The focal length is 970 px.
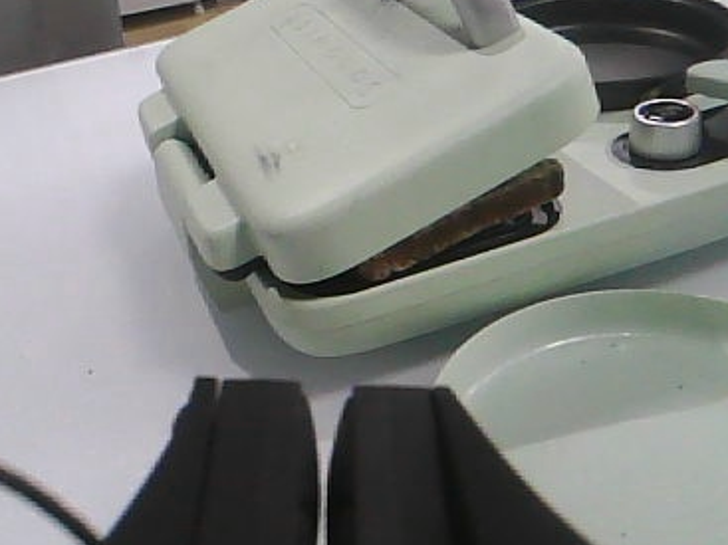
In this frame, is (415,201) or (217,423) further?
(415,201)

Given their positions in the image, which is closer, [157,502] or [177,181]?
[157,502]

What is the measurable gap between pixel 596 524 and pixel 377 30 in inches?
10.16

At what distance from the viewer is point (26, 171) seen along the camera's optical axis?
68.9 centimetres

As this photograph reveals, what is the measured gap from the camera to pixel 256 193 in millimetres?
417

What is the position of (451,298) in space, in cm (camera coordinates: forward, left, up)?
(43.5, -3.9, -1.1)

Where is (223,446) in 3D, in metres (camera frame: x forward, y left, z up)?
(0.097, 0.014, -0.017)

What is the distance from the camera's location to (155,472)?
9.3 centimetres

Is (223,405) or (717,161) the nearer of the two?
(223,405)

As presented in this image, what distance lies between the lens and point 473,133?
0.402 m

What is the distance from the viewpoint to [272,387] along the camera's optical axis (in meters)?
0.109

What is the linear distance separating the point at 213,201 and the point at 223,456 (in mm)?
356

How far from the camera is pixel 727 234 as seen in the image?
488 millimetres

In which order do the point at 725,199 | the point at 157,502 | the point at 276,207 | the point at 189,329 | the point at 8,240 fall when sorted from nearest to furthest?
the point at 157,502 → the point at 276,207 → the point at 725,199 → the point at 189,329 → the point at 8,240

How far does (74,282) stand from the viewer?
0.559 metres

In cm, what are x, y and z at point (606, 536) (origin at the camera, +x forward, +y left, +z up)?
(36.7, -8.8, -9.6)

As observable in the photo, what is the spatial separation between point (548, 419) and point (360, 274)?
3.95 inches

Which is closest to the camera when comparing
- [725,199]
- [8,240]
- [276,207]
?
[276,207]

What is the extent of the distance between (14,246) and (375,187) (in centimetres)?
30.1

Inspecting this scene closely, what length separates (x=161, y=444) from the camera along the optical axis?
0.438 m

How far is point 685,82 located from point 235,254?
0.271 m

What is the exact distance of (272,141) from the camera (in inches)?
17.46

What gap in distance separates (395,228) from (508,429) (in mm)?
97
